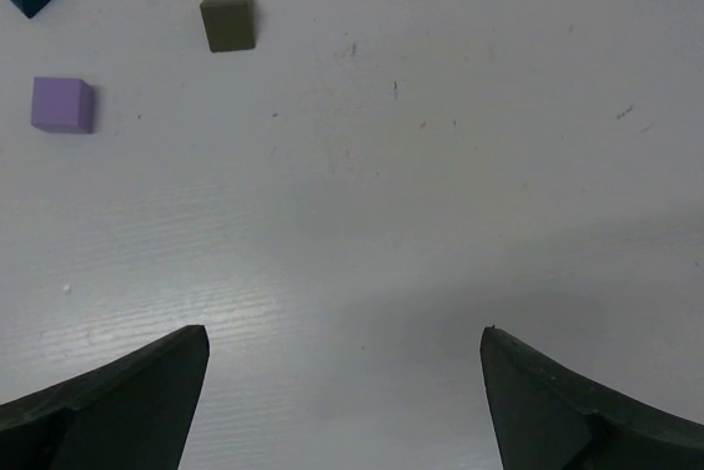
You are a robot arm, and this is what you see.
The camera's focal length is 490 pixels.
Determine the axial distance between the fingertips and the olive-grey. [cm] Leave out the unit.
23.2

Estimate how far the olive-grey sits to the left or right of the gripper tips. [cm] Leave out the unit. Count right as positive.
-7.8

